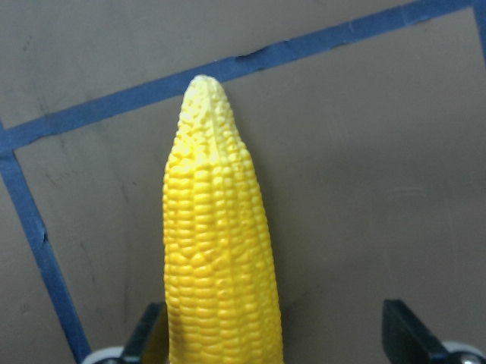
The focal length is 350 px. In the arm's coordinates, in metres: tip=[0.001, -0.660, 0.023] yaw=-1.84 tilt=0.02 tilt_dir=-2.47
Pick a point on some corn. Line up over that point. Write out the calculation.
Corn: pixel (222, 296)
Going straight down, the gripper lands at: (272, 309)
Gap right in the image ≈ -0.021 m
Gap up in the image ≈ 0.017 m
Image right, in the arm's axes = (cos(yaw), sin(yaw)) = (cos(-1.84), sin(-1.84)) = (-0.266, -0.964)
Image up, in the arm's axes = (-sin(yaw), cos(yaw)) = (0.964, -0.266)
Move = gap right × image right + gap up × image up = -0.021 × (-0.266, -0.964) + 0.017 × (0.964, -0.266) = (0.022, 0.016) m
New position = tip + move = (0.001, -0.660) + (0.022, 0.016) = (0.023, -0.644) m
Distance to move = √(0.022² + 0.016²) = 0.027 m
Lined up already (within 0.02 m)? 0.027 ≥ 0.02, so no
